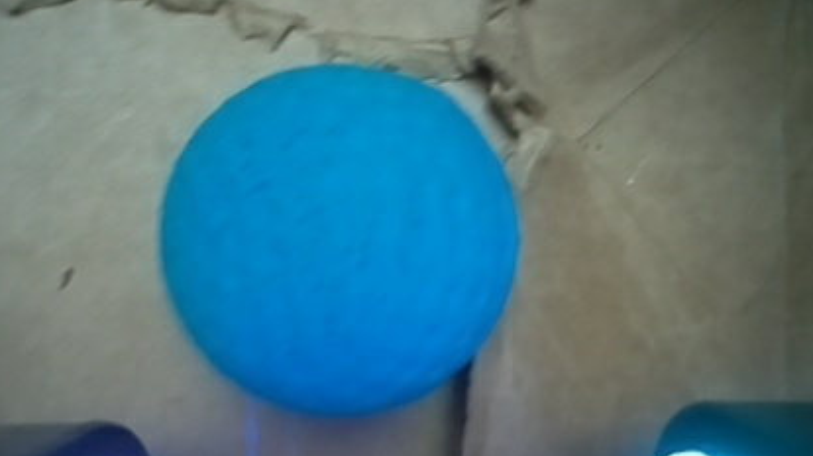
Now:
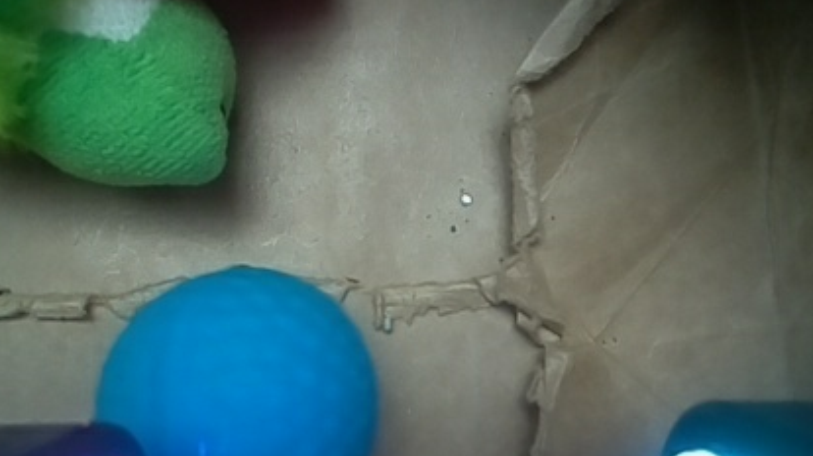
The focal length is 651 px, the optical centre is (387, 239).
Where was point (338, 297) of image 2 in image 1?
[278, 34]
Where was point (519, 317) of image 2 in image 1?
[494, 88]
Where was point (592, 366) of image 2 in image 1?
[570, 167]
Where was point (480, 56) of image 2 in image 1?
out of view
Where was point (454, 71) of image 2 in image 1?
out of view
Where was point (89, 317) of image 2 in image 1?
out of view
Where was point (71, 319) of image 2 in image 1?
out of view
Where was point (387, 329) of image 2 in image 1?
hidden
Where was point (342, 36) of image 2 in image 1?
out of view
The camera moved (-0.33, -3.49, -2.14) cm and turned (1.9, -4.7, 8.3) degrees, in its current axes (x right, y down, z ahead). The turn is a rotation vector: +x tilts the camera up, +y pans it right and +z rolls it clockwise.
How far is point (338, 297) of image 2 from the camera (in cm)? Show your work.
Match in image 1: (278, 34)
Lens distortion: small
With the camera's turn undone = (278, 34) rotated by (-1.9, 4.7, -8.3) degrees = (307, 73)
Disparity in y = 73 − 297 = -224 px
Pixels from centre = 73 − 239 = -166 px
Depth = (focal length × move down − pixels from centre × move ahead) / disparity = (651 × (-3.49) − (-166) × (-2.14)) / (-224) = (-2271.99 − 355.24) / (-224) = -2627.23 / (-224) = 11.7 cm
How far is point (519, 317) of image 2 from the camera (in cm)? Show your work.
Match in image 1: (494, 88)
Lens distortion: small
With the camera's turn undone = (494, 88) rotated by (-1.9, 4.7, -8.3) degrees = (527, 91)
Disparity in y = 91 − 317 = -226 px
Pixels from centre = 91 − 239 = -148 px
Depth = (focal length × move down − pixels from centre × move ahead) / disparity = (651 × (-3.49) − (-148) × (-2.14)) / (-226) = (-2271.99 − 316.72) / (-226) = -2588.71 / (-226) = 11.5 cm
